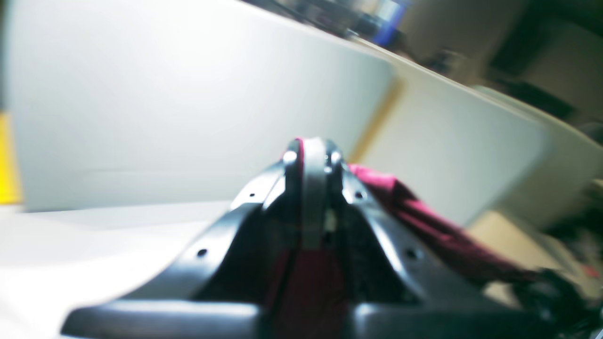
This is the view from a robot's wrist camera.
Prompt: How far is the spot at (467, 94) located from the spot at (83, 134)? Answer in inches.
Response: 33.0

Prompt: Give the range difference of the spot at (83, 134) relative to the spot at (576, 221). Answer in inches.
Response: -42.4

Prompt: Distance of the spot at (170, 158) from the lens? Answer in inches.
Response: 21.1

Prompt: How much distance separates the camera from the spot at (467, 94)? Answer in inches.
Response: 25.7

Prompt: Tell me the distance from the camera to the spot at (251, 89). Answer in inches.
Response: 20.0

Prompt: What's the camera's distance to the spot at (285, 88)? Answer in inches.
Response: 21.2

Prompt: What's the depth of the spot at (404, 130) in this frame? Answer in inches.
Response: 30.1

